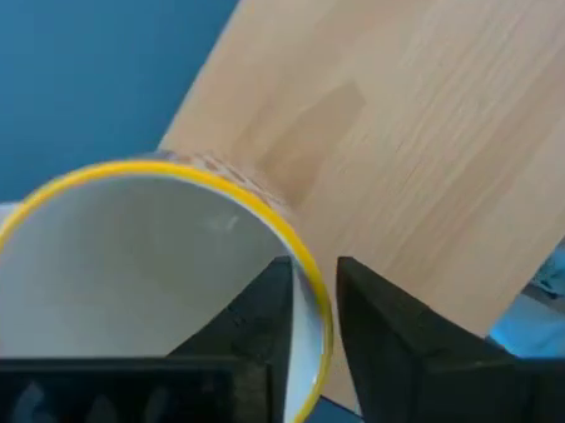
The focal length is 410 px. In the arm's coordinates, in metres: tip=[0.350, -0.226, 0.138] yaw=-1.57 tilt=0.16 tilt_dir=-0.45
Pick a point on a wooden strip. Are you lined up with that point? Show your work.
Wooden strip: pixel (439, 137)
Spot straight below the gripper: (287, 205)
Error right in the picture ≈ 0.071 m
Error up in the picture ≈ 0.032 m
Picture right, in the arm's axes = (cos(yaw), sin(yaw)) = (cos(-1.57), sin(-1.57)) = (0.001, -1.000)
Picture up, in the arm's axes = (-sin(yaw), cos(yaw)) = (1.000, 0.001)
Move = error right * picture right + error up * picture up = 0.071 * (0.001, -1.000) + 0.032 * (1.000, 0.001) = (0.032, -0.071) m
Target = tip + move = (0.350, -0.226) + (0.032, -0.071) = (0.382, -0.297) m
Distance to move = sqrt(0.032^2 + (-0.071)^2) = 0.078 m
Lined up (within 0.02 m)? 0.078 >= 0.02, so no
